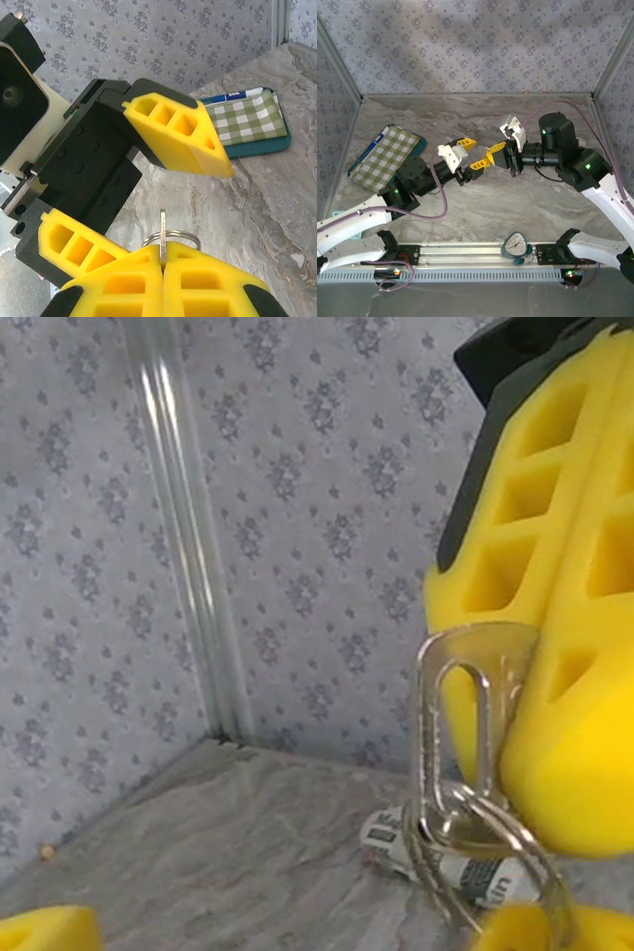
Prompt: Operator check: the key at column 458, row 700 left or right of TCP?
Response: In this image, the key at column 458, row 700 sits on the gripper's right.

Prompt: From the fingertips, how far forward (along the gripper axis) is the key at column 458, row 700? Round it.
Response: The axial distance from the jaws to the key at column 458, row 700 is 1 centimetre.

